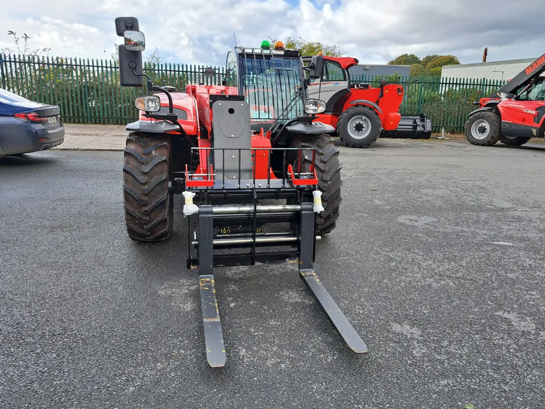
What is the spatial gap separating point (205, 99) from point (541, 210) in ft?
17.7

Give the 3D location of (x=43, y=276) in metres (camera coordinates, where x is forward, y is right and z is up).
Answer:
(3.81, -2.07, -0.65)

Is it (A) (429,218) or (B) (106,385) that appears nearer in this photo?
(B) (106,385)

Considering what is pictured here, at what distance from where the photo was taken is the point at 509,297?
373 cm

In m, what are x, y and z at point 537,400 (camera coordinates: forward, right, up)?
(2.46, 1.53, -1.14)

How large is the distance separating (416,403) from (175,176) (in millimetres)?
3685

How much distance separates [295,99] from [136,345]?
3657 mm

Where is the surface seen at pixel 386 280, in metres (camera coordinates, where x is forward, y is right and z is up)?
(3.99, 1.08, -0.71)

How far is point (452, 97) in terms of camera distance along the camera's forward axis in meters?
18.3

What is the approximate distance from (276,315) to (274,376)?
0.74m

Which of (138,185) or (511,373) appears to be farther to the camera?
(138,185)

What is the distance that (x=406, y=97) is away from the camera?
1844 centimetres

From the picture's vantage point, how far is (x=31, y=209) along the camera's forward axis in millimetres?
5810

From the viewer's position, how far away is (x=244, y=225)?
12.4 ft

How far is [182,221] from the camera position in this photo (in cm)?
543

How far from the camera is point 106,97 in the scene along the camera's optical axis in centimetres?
1611

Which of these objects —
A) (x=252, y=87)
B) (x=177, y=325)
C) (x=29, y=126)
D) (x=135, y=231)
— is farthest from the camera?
(x=29, y=126)

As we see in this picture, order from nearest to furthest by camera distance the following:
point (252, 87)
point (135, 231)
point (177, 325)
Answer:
1. point (177, 325)
2. point (135, 231)
3. point (252, 87)

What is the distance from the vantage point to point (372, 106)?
43.6 ft

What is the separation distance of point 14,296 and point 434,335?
3.32 m

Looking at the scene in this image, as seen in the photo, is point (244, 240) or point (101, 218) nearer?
point (244, 240)

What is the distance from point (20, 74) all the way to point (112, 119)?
3463 mm

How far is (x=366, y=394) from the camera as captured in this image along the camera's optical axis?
8.06ft
